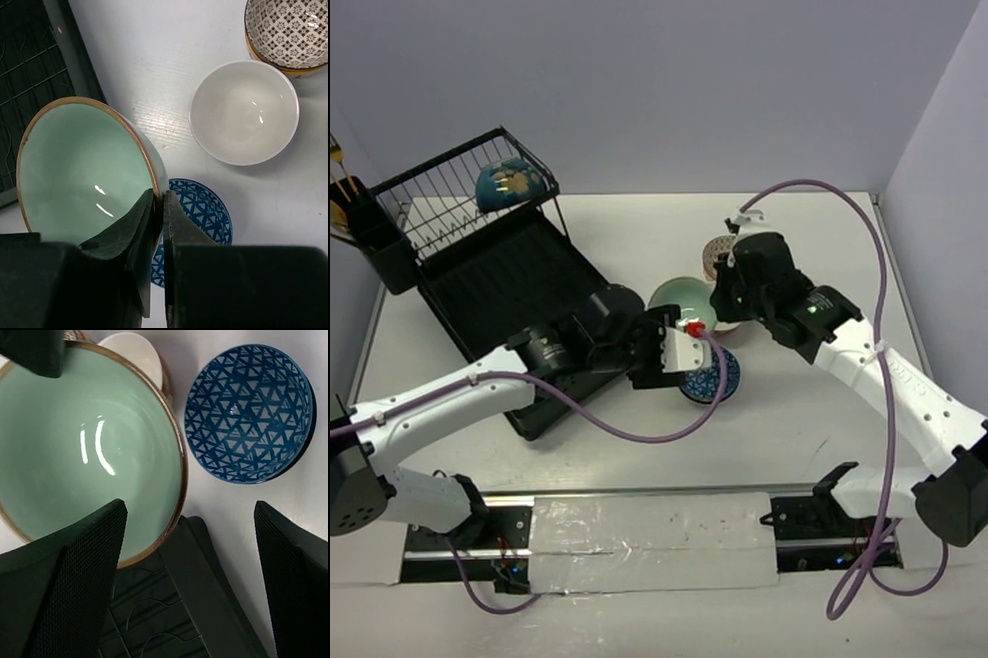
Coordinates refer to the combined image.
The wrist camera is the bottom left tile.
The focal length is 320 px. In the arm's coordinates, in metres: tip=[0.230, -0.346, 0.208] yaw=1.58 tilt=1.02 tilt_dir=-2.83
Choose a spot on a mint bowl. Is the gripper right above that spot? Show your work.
Mint bowl: pixel (81, 447)
Where the gripper would land: (280, 498)
Offset right in the picture ≈ -0.082 m
Offset up in the picture ≈ 0.034 m
Picture right, in the arm's axes = (cos(yaw), sin(yaw)) = (cos(1.58), sin(1.58)) = (-0.009, 1.000)
Picture up, in the arm's axes = (-sin(yaw), cos(yaw)) = (-1.000, -0.009)
Move = offset right × picture right + offset up × picture up = -0.082 × (-0.009, 1.000) + 0.034 × (-1.000, -0.009) = (-0.033, -0.082) m
Goal = tip + move = (0.230, -0.346) + (-0.033, -0.082) = (0.197, -0.428) m
Length of the move = √((-0.033)² + (-0.082)²) = 0.088 m
Lined up (within 0.02 m)? 0.088 ≥ 0.02, so no
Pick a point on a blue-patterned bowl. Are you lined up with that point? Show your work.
Blue-patterned bowl: pixel (251, 411)
Where the gripper would land: (280, 498)
Offset right in the picture ≈ -0.022 m
Offset up in the picture ≈ 0.086 m
Picture right, in the arm's axes = (cos(yaw), sin(yaw)) = (cos(1.58), sin(1.58)) = (-0.009, 1.000)
Picture up, in the arm's axes = (-sin(yaw), cos(yaw)) = (-1.000, -0.009)
Move = offset right × picture right + offset up × picture up = -0.022 × (-0.009, 1.000) + 0.086 × (-1.000, -0.009) = (-0.086, -0.023) m
Goal = tip + move = (0.230, -0.346) + (-0.086, -0.023) = (0.144, -0.369) m
Length of the move = √((-0.086)² + (-0.023)²) = 0.089 m
Lined up (within 0.02 m)? 0.089 ≥ 0.02, so no
